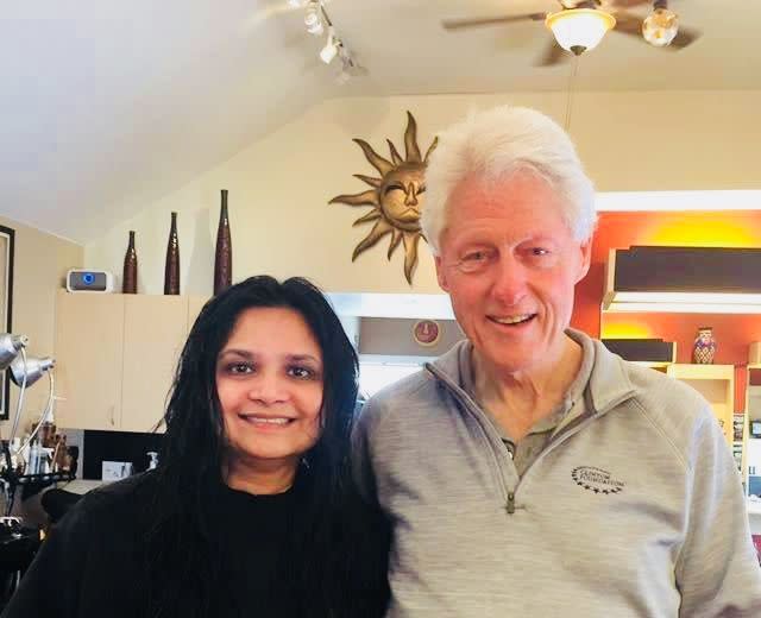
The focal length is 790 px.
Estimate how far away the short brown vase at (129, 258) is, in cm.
464.5
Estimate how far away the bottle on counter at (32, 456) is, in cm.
409.8
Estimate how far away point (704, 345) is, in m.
4.54
